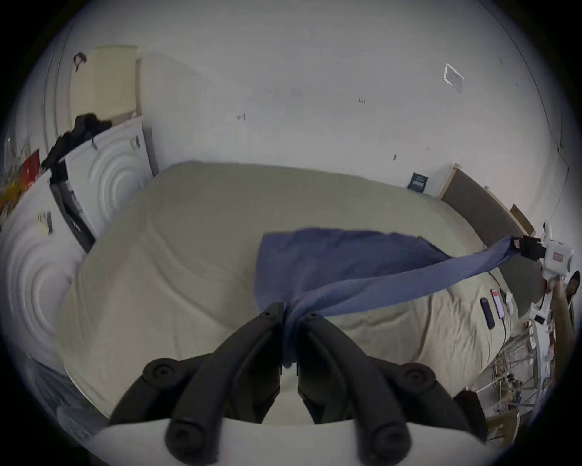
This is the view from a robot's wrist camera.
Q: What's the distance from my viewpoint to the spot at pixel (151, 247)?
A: 392 mm.
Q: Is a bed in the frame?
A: Yes.
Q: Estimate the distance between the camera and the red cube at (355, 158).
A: I don't see a red cube.
